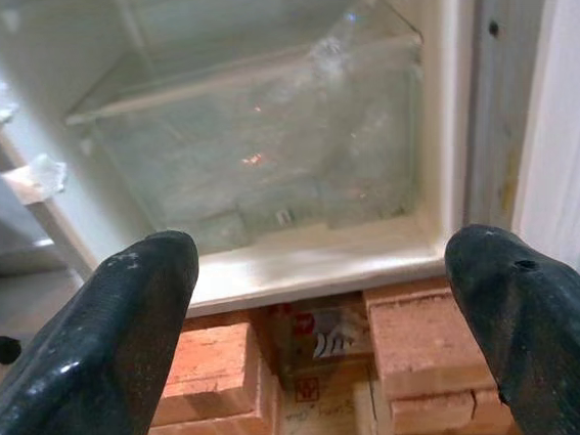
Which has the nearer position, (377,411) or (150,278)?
(150,278)

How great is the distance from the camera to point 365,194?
0.53 meters

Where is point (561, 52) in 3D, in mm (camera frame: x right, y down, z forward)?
(160, -97, 245)

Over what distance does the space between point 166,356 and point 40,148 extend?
0.41 metres

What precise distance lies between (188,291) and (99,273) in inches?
1.03

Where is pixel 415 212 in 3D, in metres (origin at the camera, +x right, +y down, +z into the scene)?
(0.162, -0.006, 0.536)

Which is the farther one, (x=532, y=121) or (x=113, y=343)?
(x=532, y=121)

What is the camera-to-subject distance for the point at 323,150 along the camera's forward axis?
1.622 feet

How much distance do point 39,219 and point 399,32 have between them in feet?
1.34

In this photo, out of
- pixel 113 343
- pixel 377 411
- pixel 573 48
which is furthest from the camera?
pixel 377 411

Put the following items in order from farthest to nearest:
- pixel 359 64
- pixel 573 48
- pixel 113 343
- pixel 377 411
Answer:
pixel 377 411 > pixel 359 64 > pixel 573 48 > pixel 113 343

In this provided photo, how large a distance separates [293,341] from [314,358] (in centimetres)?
5.1

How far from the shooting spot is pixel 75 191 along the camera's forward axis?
1.499 feet

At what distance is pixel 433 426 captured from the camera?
1.609 ft

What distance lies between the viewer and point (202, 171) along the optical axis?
51.3cm

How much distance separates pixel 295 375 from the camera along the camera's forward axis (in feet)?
2.25

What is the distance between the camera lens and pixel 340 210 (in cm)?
54.8

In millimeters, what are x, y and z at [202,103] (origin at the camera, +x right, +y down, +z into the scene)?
(-95, -122, 459)

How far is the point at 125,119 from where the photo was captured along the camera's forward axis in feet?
1.53

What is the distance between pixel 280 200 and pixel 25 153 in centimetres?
27.8

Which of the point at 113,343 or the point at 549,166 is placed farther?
the point at 549,166

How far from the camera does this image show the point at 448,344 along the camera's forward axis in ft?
1.45

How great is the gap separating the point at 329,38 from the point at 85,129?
0.28 metres
